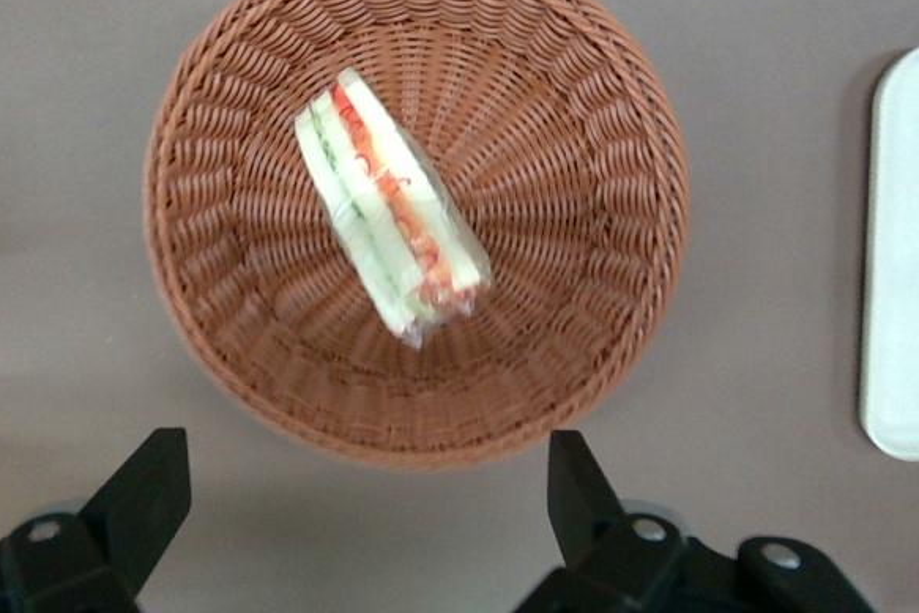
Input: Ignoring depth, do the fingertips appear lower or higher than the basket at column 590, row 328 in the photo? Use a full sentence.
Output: In the photo, the fingertips appear lower than the basket at column 590, row 328.
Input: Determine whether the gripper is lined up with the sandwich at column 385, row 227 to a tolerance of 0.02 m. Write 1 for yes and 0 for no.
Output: 0
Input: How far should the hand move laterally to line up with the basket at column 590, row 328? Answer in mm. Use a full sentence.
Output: To line the gripper up with the basket at column 590, row 328, it needs to move 114 mm to the right.
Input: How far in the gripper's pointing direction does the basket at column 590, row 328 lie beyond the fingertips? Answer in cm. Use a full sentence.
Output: Only counting the approach direction, the basket at column 590, row 328 is forward of the fingertip plane by 19.4 cm.
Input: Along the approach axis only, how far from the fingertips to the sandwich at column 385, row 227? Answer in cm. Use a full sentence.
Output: The sandwich at column 385, row 227 lies ahead of the gripper tips, along the gripper axis, by 12.0 cm.
